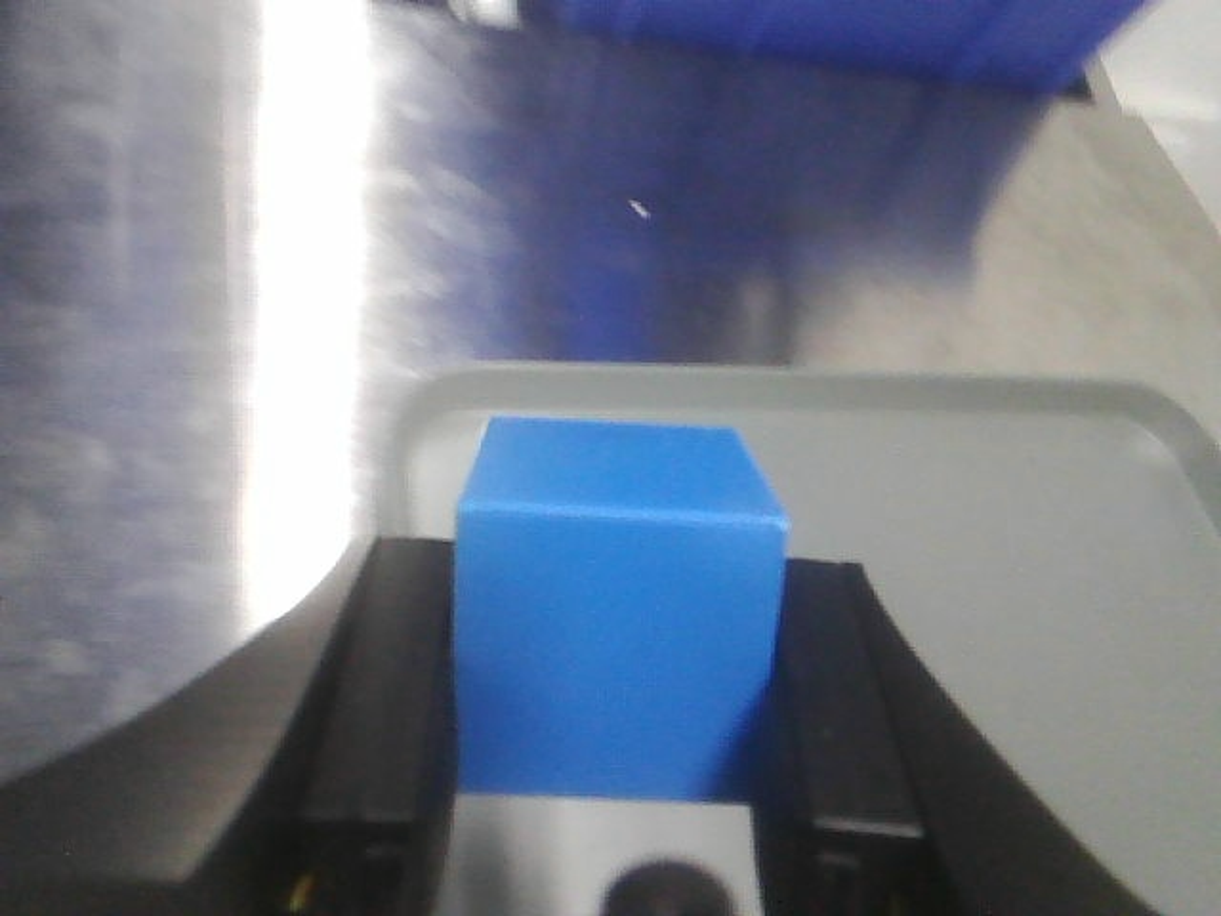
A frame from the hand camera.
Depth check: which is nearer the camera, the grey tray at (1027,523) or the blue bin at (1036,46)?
The grey tray.

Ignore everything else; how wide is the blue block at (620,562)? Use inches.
1.3 in.

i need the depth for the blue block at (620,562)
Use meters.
0.096 m.

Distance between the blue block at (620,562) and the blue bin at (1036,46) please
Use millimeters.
543 mm.

